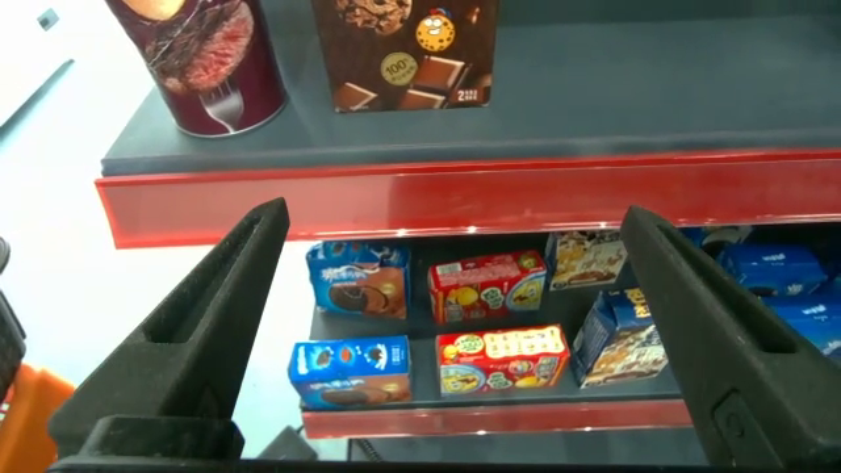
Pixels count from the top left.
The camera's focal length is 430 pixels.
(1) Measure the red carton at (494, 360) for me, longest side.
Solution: ~149 mm.
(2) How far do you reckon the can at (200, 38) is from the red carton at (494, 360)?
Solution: ~413 mm.
